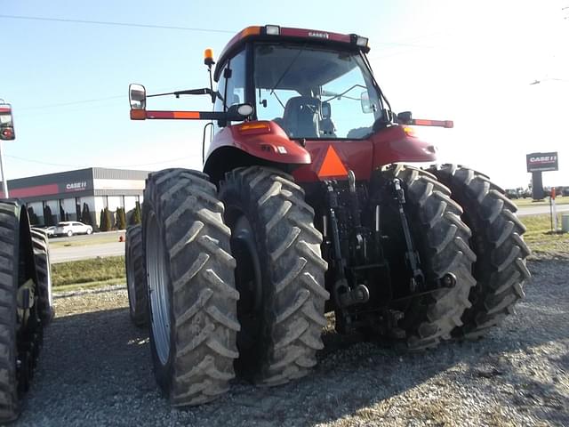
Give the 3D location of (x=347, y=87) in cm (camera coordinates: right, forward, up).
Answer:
(60, 418, 121)

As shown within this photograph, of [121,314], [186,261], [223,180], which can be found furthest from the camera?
[121,314]

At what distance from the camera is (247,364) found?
3127 millimetres

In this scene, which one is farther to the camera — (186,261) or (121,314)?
(121,314)

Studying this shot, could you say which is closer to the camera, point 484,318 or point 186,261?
point 186,261

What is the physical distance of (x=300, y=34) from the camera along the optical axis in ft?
12.7

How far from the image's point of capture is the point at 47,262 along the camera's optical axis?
5.25 meters

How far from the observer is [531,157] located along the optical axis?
50.5m

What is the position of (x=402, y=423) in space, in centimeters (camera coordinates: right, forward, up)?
(67, 246, -119)

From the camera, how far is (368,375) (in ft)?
10.4

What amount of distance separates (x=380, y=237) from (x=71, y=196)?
51201 millimetres

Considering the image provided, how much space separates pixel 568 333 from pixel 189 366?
3.38 m

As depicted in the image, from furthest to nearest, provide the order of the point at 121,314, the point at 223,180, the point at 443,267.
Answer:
the point at 121,314 → the point at 223,180 → the point at 443,267

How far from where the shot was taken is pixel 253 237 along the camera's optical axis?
3.07 metres

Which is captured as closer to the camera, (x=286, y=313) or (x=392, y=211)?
(x=286, y=313)

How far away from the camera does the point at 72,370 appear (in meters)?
3.73

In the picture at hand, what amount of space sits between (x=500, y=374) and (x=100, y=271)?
10.4 meters

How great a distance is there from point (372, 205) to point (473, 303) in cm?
120

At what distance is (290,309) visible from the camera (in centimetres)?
268

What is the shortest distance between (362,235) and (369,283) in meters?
0.37

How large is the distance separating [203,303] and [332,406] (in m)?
1.05

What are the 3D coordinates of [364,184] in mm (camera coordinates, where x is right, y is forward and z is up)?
(689, 3717, 248)

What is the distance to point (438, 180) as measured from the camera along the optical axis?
13.2 ft
